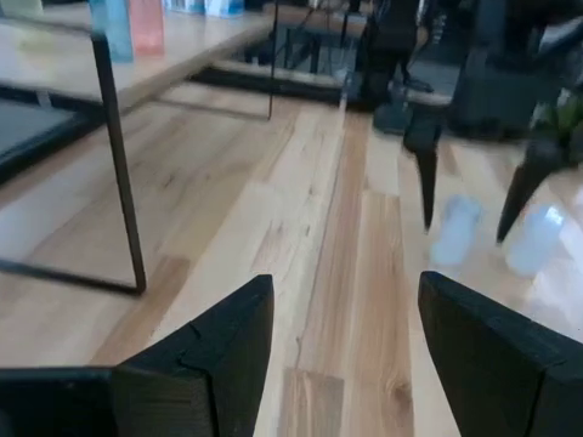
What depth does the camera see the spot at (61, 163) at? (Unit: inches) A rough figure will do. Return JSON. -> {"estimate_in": 18}
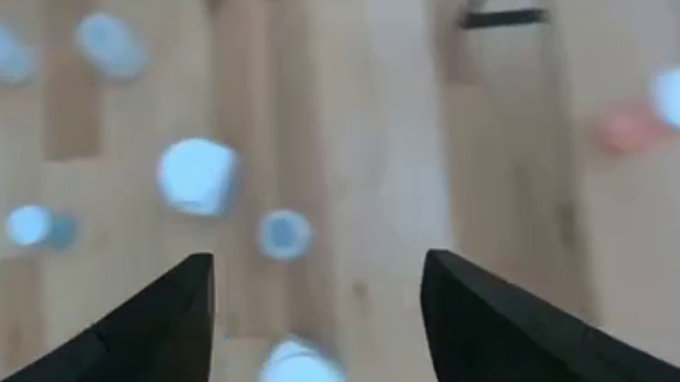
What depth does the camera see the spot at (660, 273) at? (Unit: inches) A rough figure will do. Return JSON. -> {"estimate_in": 12}
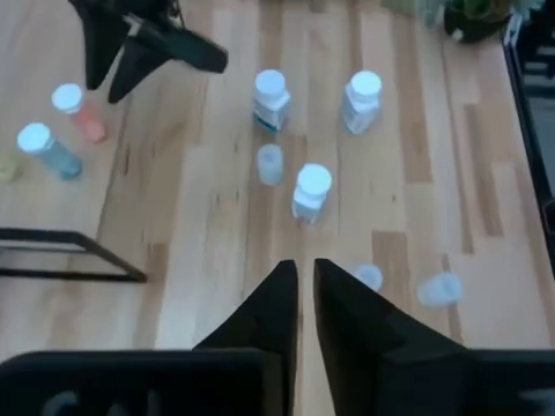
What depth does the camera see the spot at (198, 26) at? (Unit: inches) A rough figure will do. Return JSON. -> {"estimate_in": 25}
